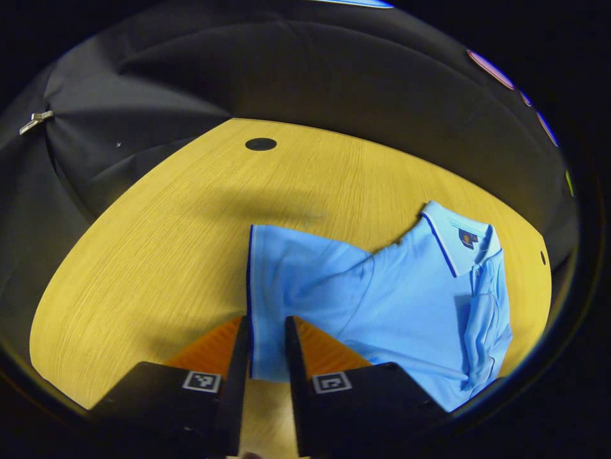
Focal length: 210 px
Is the distance from the camera to the yellow wood-grain table at (168, 242) smaller than the distance from the camera to the surface at (386, 167)? (Y/N) Answer: Y.
Checking: how far is the light blue shirt at (404, 299) from my camera right now? I need it in m. No need to be exact. Just the number. Answer: 0.17
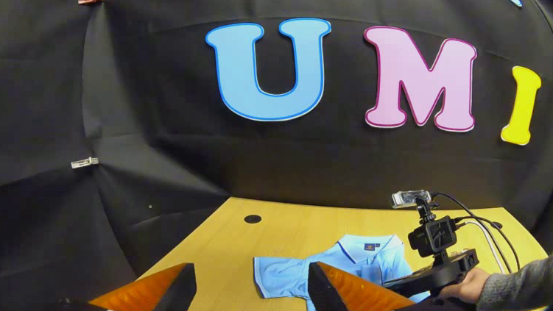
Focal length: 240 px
Is the distance from the camera to the shirt at (286, 276) smaller than the distance from the camera to the surface at (411, 151)? (Y/N) Answer: Y.
Checking: how far is the surface at (236, 10) from my camera right now? I need it in m. No need to be exact. Just the number. Answer: 0.56
